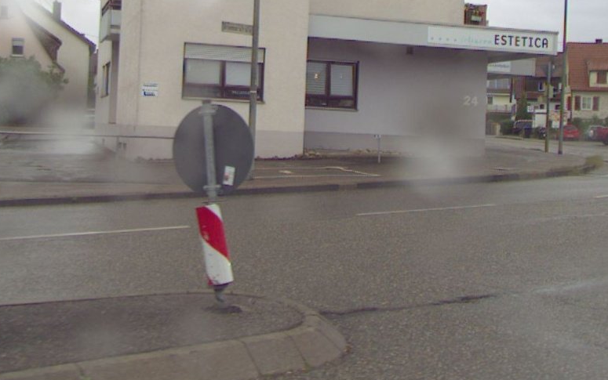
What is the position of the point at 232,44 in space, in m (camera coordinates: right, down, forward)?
(-2.11, -4.09, 22.28)

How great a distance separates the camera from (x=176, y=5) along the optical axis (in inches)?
848

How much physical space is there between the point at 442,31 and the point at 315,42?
3959mm

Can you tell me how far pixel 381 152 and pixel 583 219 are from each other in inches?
476

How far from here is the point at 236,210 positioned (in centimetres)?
505

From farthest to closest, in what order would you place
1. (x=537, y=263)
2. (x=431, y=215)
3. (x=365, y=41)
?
(x=365, y=41)
(x=431, y=215)
(x=537, y=263)

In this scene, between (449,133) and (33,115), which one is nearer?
(449,133)

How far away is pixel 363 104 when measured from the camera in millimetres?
25718

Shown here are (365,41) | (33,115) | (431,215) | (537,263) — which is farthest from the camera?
(33,115)

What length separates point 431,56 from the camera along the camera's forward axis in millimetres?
26412

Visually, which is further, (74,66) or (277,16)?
(74,66)

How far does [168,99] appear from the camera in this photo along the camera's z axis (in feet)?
71.2

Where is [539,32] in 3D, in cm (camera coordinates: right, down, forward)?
(760, -498, 2601)

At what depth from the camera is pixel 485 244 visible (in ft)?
29.7

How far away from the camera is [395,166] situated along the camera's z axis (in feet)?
62.5

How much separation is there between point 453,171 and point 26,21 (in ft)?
153

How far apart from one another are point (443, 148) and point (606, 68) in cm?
6427

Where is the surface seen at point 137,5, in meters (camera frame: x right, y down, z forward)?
(-4.70, -4.99, 21.11)

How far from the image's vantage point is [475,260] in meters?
8.19

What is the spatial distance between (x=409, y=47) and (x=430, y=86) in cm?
147

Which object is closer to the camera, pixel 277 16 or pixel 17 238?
pixel 17 238

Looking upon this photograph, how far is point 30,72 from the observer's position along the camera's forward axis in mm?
56024

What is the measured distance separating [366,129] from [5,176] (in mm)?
17690
